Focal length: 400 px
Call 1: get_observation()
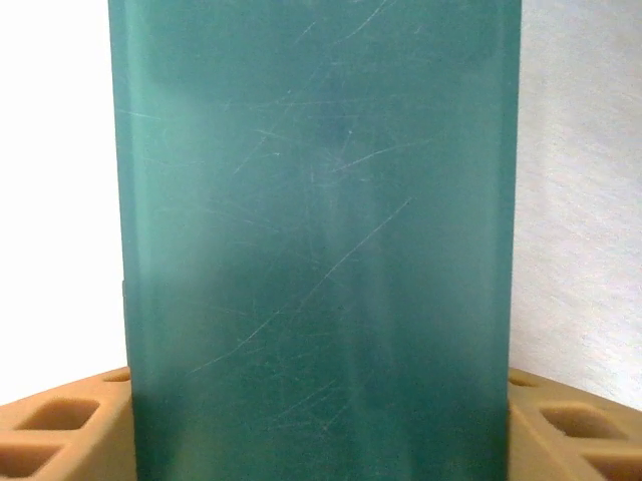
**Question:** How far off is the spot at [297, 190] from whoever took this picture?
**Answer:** 69mm.

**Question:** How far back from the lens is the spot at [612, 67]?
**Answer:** 92mm.

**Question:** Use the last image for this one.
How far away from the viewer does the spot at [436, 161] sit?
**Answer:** 68mm.

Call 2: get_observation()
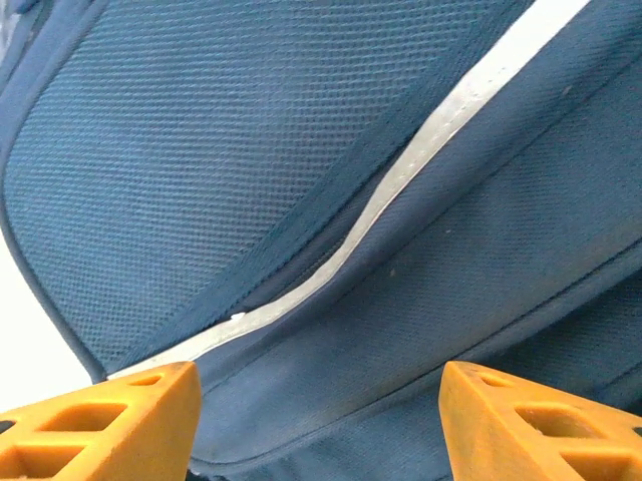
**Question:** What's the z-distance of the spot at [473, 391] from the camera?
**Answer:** 76mm.

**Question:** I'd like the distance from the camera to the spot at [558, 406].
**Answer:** 71mm.

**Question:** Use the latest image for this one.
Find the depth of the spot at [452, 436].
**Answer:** 87mm.

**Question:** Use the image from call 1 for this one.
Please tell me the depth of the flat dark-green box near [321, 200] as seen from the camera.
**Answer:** 69mm.

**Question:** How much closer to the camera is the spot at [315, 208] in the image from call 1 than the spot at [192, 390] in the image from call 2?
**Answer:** 21mm.

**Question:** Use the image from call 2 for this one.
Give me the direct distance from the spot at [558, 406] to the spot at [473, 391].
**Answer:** 14mm.

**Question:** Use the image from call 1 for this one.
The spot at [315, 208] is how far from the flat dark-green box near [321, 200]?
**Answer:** 2mm.

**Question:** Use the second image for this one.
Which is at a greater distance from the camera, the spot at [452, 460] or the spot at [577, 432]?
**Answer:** The spot at [452, 460].

